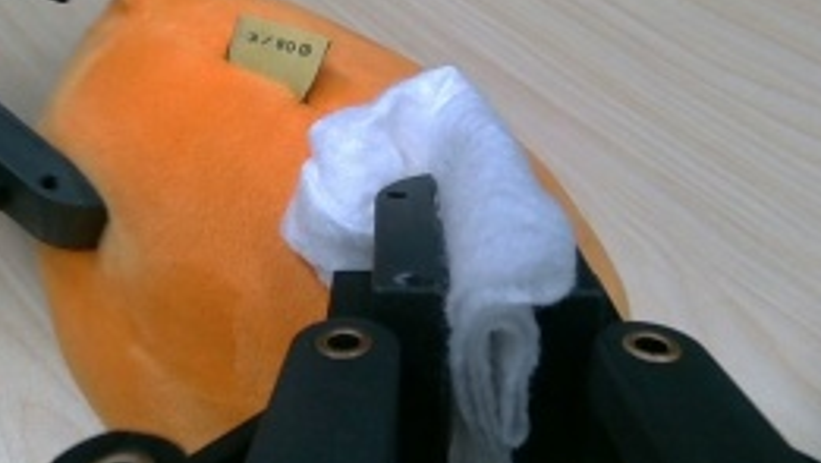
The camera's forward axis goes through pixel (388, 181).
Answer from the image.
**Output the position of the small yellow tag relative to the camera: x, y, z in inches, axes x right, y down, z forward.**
-0.8, -0.9, 5.0

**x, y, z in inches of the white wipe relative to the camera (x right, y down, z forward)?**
0.4, 0.2, 3.4

